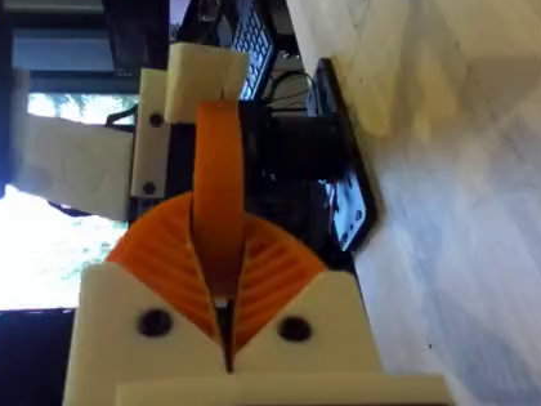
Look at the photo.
- Find the depth of the surface at column 447, row 132. (Unit: cm) Round it. Format: JSON
- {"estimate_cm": 30}
- How far does the surface at column 358, row 103 sit from the surface at column 513, row 67 in cm? Round it. Format: JSON
- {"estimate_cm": 19}
- Say whether the surface at column 358, row 103 is located less than 20 cm from the camera that shot this. Format: JSON
- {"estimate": false}
